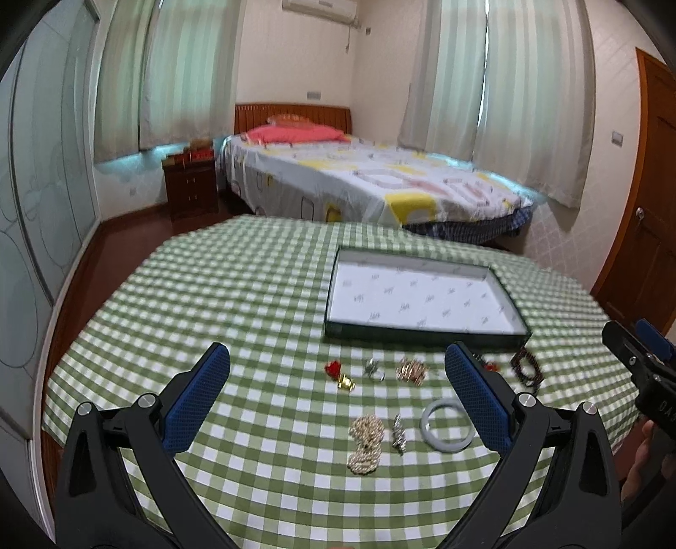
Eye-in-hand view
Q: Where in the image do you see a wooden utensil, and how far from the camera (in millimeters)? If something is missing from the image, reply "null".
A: null
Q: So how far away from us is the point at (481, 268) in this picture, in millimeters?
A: Around 505 millimeters.
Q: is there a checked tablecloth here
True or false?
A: True.
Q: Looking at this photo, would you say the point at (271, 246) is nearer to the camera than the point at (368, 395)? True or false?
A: False.
